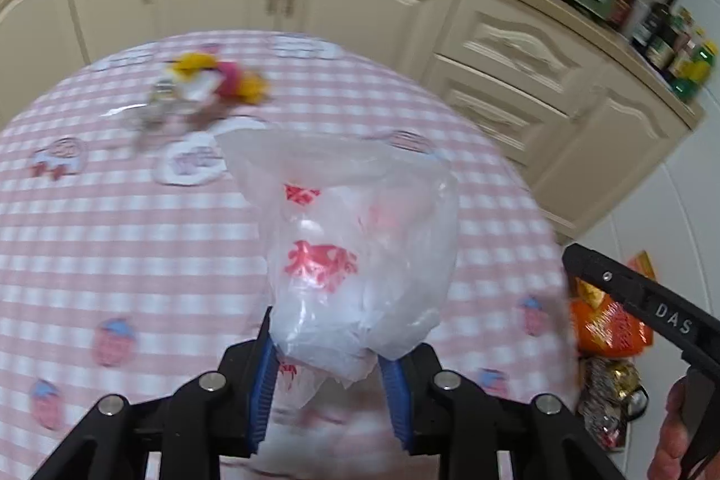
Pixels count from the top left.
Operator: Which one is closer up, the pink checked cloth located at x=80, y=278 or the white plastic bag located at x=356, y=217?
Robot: The white plastic bag
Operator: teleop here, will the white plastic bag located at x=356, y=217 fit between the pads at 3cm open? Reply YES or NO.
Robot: NO
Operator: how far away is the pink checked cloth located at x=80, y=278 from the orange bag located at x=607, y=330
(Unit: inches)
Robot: 44.4in
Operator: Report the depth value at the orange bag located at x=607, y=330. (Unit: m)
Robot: 0.707m
